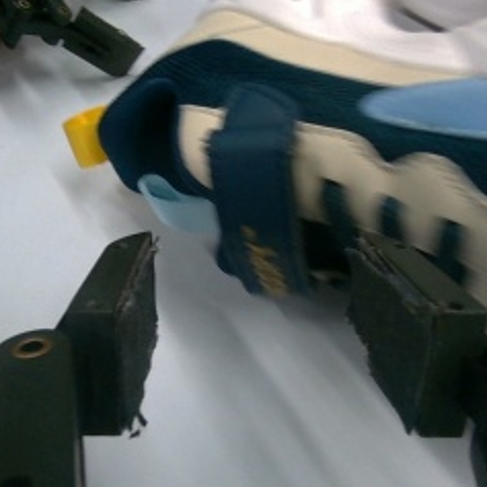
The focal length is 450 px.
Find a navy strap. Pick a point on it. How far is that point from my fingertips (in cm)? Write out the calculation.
Where the fingertips would meet: at (250, 266), depth ≈ 11.2 cm
Navy strap: at (253, 188), depth ≈ 12.9 cm
Ahead = object depth - fingertip depth = 12.9 - 11.2 = 1.7 cm
Right of the fingertips ≈ 0.2 cm
Down from the fingertips ≈ -2.2 cm
Straight-line distance = √(ahead² + right² + down²) = √(1.7² + 0.2² + (-2.2)²) = 2.8 cm
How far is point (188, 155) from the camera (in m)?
0.15
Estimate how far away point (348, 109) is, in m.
0.13
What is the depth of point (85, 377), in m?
0.07
